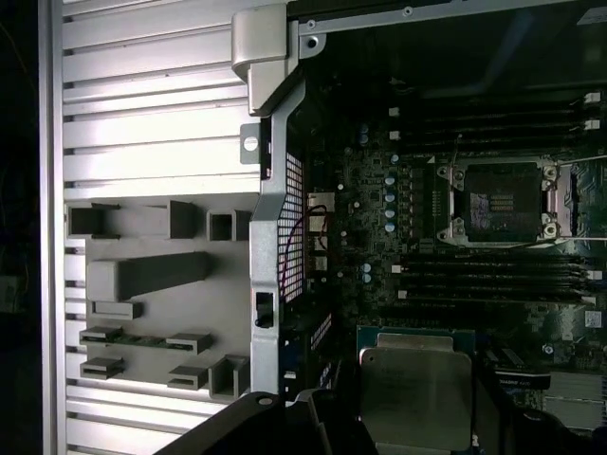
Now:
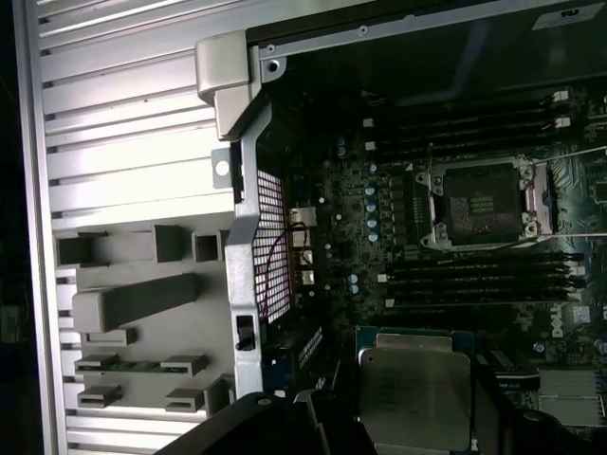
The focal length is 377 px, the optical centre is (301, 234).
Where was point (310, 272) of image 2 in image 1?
[324, 258]
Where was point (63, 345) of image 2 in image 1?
[67, 315]
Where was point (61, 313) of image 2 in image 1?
[67, 283]
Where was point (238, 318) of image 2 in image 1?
[258, 294]
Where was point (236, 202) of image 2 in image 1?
[262, 179]
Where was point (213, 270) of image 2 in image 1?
[225, 250]
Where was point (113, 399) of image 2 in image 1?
[115, 372]
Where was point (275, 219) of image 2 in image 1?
[295, 201]
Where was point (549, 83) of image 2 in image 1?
[581, 84]
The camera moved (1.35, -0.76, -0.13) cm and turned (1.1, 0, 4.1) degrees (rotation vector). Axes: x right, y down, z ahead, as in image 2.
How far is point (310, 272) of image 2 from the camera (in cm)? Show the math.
In image 1: (324, 258)
Lens distortion: small
Corrected for the turn = (324, 258) rotated by (-1.1, 0, -4.1) degrees = (326, 264)
Shift in x = 326 - 310 = 16 px
Pixels from centre = 326 - 301 = 25 px
Depth = (focal length * move right - pixels from centre * move ahead) / shift = (377 * 1.35 - 25 * (-0.13)) / 16 = (508.95 - (-3.25)) / 16 = 512.2 / 16 = 32.0 cm
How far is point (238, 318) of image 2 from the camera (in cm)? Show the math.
In image 1: (258, 294)
Lens distortion: small
Corrected for the turn = (258, 294) rotated by (-1.1, 0, -4.1) degrees = (263, 304)
Shift in x = 263 - 238 = 25 px
Pixels from centre = 263 - 301 = -38 px
Depth = (focal length * move right - pixels from centre * move ahead) / shift = (377 * 1.35 - (-38) * (-0.13)) / 25 = (508.95 - 4.94) / 25 = 504.01 / 25 = 20.2 cm
